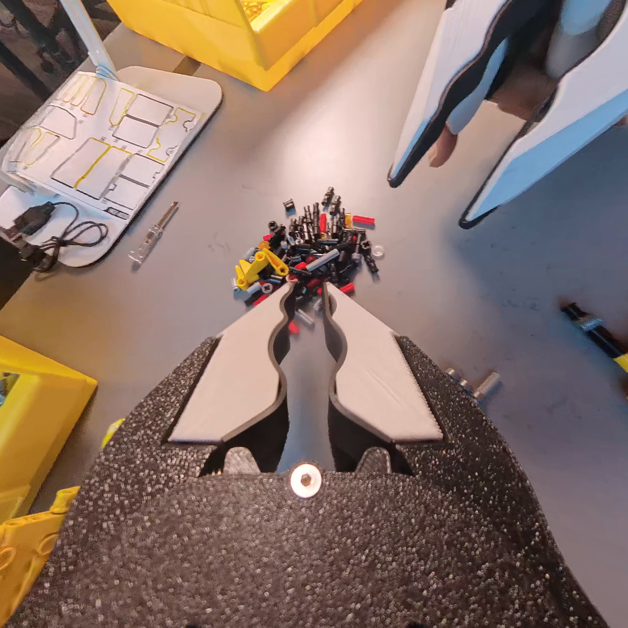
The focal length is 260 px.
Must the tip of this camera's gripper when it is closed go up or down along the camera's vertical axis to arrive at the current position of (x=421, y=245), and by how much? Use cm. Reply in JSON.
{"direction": "up", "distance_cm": 3.2}

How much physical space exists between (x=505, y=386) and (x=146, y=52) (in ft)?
1.63

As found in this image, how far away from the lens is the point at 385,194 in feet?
0.64

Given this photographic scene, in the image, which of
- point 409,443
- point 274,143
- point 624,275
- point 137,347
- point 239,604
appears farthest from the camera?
point 274,143

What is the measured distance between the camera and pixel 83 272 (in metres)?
0.23

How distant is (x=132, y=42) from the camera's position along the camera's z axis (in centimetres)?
32.6

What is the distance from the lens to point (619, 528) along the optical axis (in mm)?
120

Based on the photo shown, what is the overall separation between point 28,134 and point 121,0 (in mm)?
181

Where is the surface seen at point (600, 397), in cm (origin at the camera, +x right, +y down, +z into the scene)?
(14.7, 4.3, 13.6)

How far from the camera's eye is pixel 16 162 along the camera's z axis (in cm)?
24.7

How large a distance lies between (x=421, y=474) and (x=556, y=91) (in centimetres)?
13.1

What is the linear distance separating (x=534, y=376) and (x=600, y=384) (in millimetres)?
30

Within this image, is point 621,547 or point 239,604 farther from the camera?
point 621,547

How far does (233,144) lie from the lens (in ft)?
0.79

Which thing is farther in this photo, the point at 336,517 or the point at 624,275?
the point at 624,275

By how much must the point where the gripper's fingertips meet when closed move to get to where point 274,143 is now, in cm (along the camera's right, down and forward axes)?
(-3.5, -13.5, 7.9)

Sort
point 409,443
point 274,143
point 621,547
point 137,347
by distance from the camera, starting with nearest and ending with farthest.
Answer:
point 409,443 → point 621,547 → point 137,347 → point 274,143

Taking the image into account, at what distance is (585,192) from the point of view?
16.9cm

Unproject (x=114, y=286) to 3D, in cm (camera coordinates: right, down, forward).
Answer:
(-16.2, -2.2, 21.4)

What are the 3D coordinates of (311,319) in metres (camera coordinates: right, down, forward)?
(-0.002, 0.003, 0.174)

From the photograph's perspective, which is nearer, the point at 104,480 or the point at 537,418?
the point at 104,480

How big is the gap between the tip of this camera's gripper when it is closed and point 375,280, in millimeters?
49

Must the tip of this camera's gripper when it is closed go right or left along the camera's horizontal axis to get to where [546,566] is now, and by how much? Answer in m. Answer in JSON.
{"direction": "right", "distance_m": 0.039}

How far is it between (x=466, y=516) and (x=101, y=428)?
220mm

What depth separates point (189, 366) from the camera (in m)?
0.08

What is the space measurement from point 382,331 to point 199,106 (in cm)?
29.8

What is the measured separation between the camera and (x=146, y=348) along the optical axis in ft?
0.63
